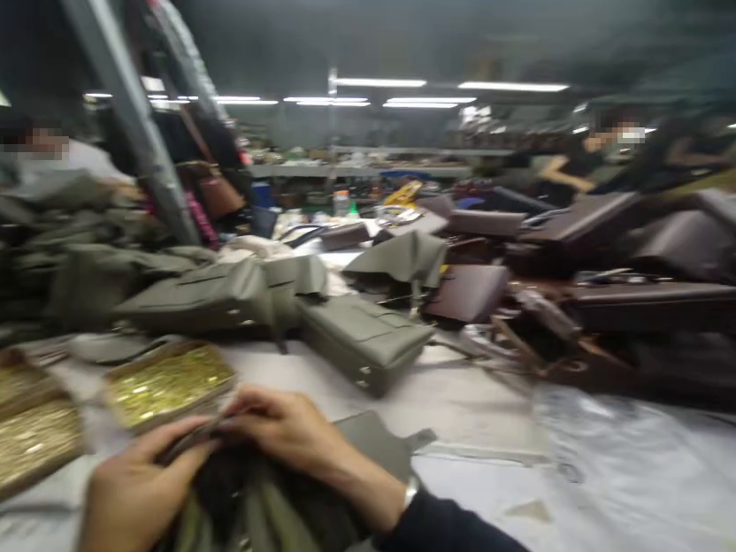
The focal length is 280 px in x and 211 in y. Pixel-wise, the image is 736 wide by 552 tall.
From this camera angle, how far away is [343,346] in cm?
44.3

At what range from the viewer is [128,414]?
1.205 ft

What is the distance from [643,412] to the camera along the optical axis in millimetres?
442

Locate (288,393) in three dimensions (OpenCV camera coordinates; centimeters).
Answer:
(-8.1, 15.9, 26.5)

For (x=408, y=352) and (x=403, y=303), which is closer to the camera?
(x=408, y=352)

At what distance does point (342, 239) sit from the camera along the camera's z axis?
1.049m

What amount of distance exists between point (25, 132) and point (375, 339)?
2293 mm

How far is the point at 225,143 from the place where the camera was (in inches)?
29.55

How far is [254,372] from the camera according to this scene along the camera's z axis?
0.475 metres

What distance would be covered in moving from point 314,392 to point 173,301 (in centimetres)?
32.5

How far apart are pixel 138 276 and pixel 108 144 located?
45.2 centimetres

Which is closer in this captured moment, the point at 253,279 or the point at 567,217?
the point at 253,279

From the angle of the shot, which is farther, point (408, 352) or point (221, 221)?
point (221, 221)

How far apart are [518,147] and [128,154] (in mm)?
2603

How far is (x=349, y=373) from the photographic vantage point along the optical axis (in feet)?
1.533

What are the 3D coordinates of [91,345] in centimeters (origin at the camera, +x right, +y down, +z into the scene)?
(-54.6, 18.2, 48.0)

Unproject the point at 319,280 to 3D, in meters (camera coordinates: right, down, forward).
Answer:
(-0.103, 0.013, 0.577)

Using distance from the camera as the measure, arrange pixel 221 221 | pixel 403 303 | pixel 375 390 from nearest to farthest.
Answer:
pixel 375 390, pixel 403 303, pixel 221 221

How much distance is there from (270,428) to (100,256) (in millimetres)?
550

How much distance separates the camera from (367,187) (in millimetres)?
2286

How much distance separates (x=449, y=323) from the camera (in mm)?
682

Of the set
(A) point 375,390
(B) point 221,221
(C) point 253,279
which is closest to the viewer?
(A) point 375,390

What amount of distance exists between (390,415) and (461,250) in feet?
2.024
